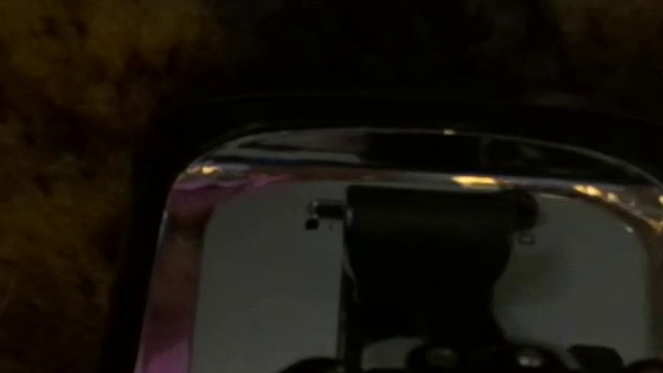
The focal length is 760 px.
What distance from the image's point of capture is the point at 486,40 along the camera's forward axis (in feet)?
0.725

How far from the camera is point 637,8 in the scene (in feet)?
0.687

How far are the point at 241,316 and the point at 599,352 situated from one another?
0.081 m

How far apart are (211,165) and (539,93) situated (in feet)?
0.335

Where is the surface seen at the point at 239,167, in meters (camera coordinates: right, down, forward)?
(-0.024, -0.005, 0.195)

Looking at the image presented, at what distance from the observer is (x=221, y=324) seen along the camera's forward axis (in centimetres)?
17.7

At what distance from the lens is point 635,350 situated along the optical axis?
0.173 m

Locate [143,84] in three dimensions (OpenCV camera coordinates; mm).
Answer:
(-61, -32, 247)

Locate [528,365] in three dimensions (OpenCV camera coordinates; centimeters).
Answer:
(3.2, 3.0, 12.5)

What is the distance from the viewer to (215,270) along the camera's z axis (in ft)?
0.604

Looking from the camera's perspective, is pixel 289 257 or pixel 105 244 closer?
pixel 289 257

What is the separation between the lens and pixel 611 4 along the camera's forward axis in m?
0.210

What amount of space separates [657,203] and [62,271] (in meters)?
0.247

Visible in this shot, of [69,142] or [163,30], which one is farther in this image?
[69,142]

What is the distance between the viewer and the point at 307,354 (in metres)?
0.173

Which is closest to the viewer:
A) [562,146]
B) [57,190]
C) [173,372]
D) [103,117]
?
[173,372]

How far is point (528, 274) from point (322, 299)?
0.048 m

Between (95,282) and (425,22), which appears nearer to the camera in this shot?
(425,22)

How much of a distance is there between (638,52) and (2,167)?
0.724ft

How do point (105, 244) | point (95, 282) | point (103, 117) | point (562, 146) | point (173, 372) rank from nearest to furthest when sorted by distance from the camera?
point (173, 372)
point (562, 146)
point (103, 117)
point (105, 244)
point (95, 282)

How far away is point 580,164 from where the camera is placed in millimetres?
191

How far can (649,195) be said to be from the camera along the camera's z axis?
0.188 m

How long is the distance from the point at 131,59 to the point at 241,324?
10.4cm
